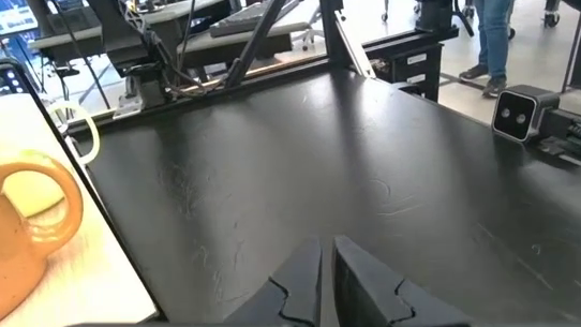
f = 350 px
[request] Figure out the distance from the fingertips to the orange-brown mug. [mm] Roughly is fine. Don't use digits.
[reply] One hundred eighty-nine millimetres
